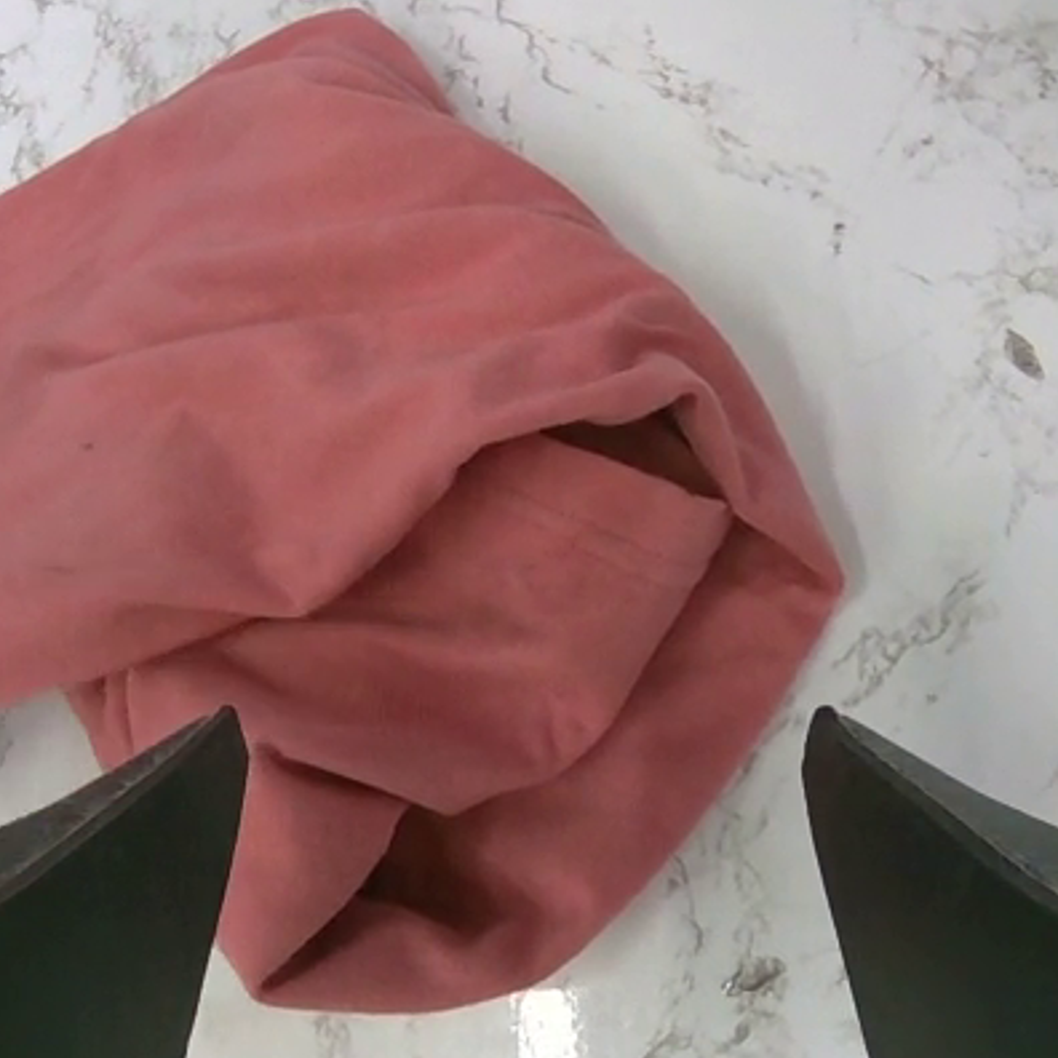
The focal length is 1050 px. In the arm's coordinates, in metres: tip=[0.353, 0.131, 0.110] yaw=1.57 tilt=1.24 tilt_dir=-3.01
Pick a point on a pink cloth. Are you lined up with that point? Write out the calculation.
Pink cloth: at (292, 415)
Where the gripper would land, going straight down: (667, 822)
Error right in the picture ≈ -0.071 m
Error up in the picture ≈ 0.089 m
Picture right, in the arm's axes = (cos(yaw), sin(yaw)) = (cos(1.57), sin(1.57)) = (0.001, 1.000)
Picture up, in the arm's axes = (-sin(yaw), cos(yaw)) = (-1.000, 0.001)
Move = error right * picture right + error up * picture up = -0.071 * (0.001, 1.000) + 0.089 * (-1.000, 0.001) = (-0.089, -0.071) m
New position = tip + move = (0.353, 0.131) + (-0.089, -0.071) = (0.264, 0.060) m
Length of the move = sqrt((-0.089)^2 + (-0.071)^2) = 0.114 m
Lined up (within 0.02 m)? 0.114 >= 0.02, so no
